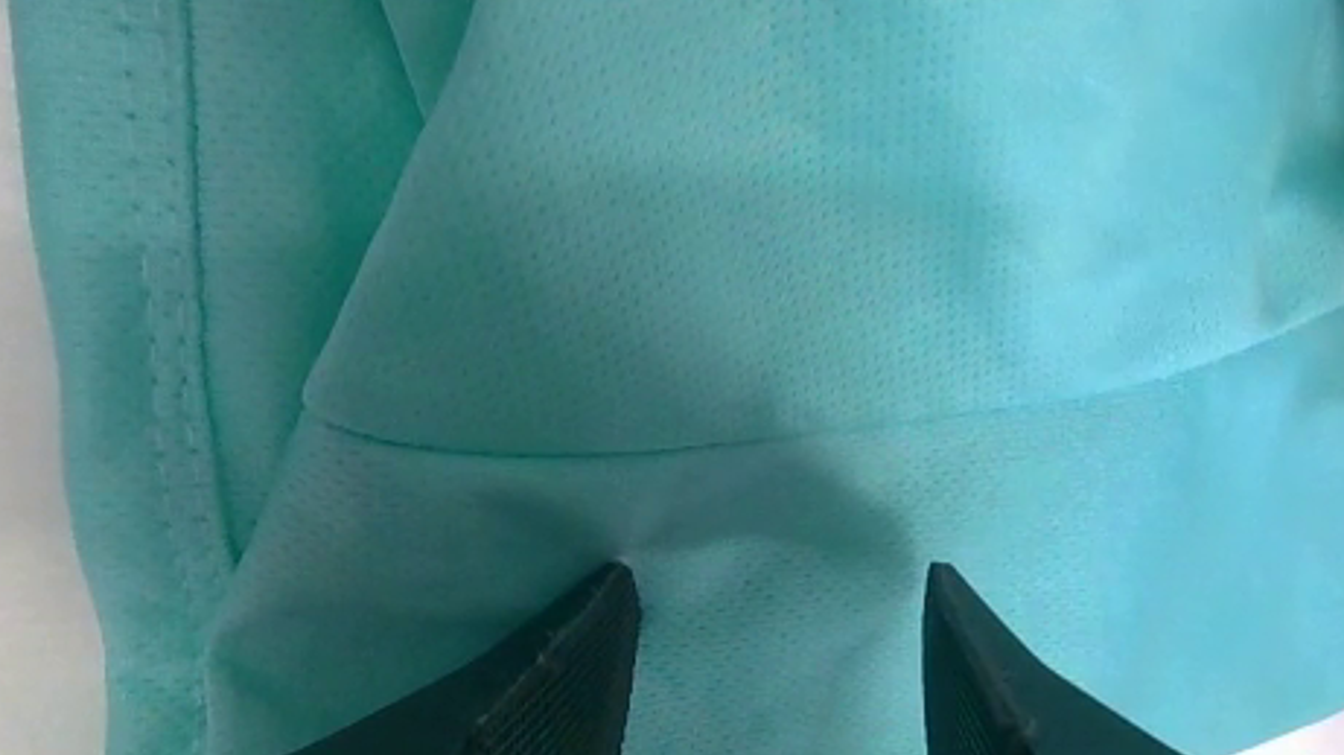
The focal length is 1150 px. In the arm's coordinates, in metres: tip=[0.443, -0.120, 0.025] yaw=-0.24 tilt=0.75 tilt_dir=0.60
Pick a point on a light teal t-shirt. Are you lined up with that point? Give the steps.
Light teal t-shirt: at (779, 176)
Spot straight below the gripper: (756, 574)
Offset right in the picture: about 0.002 m
Offset up in the picture: about 0.052 m
Picture right, in the arm's axes = (cos(yaw), sin(yaw)) = (cos(-0.24), sin(-0.24)) = (0.971, -0.238)
Picture up, in the arm's axes = (-sin(yaw), cos(yaw)) = (0.238, 0.971)
Move = offset right * picture right + offset up * picture up = 0.002 * (0.971, -0.238) + 0.052 * (0.238, 0.971) = (0.014, 0.050) m
New position = tip + move = (0.443, -0.120) + (0.014, 0.050) = (0.457, -0.070) m
Distance to move = sqrt(0.014^2 + 0.050^2) = 0.052 m
Lined up (within 0.02 m)? 0.052 >= 0.02, so no
